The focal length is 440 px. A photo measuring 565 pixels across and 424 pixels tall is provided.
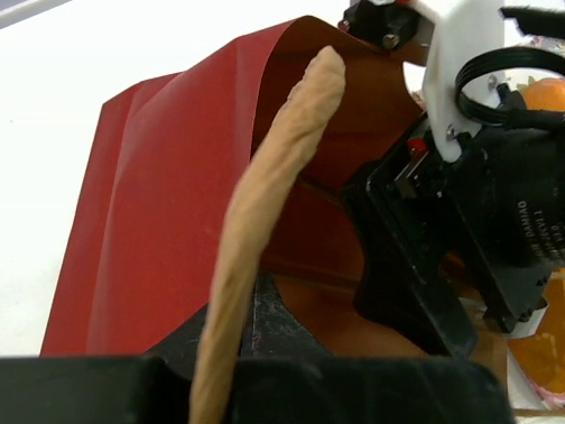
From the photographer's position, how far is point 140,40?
48.8cm

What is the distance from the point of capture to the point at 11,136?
0.470 m

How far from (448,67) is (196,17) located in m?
0.401

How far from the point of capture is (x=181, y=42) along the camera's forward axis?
0.479 m

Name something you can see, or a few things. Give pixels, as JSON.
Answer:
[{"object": "red-brown paper bag", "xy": [158, 200]}]

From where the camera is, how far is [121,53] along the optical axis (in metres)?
0.486

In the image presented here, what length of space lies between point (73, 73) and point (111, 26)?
0.231ft

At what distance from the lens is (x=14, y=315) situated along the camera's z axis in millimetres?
400

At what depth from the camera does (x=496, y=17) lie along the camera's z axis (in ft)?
0.524

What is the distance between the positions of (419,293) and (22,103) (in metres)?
0.484

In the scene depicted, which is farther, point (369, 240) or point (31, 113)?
point (31, 113)

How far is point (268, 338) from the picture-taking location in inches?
3.37

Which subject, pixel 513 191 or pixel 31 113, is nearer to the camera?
pixel 513 191

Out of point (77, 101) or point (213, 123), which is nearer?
point (213, 123)

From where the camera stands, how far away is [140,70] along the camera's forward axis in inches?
18.69

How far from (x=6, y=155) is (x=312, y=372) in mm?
530

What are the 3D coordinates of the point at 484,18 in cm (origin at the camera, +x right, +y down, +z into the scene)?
(7.1, -6.8, 15.7)

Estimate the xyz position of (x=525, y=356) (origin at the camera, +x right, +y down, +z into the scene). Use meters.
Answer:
(0.178, 0.106, 0.322)
